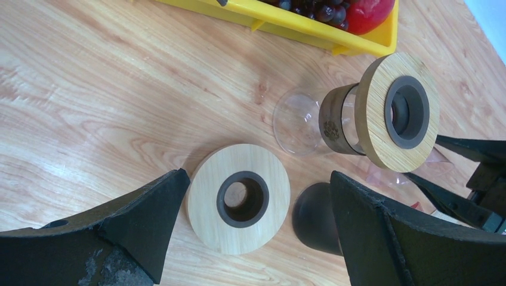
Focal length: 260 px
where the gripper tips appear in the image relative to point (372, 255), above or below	above
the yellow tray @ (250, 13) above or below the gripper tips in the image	above
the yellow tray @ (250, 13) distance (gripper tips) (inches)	6.5
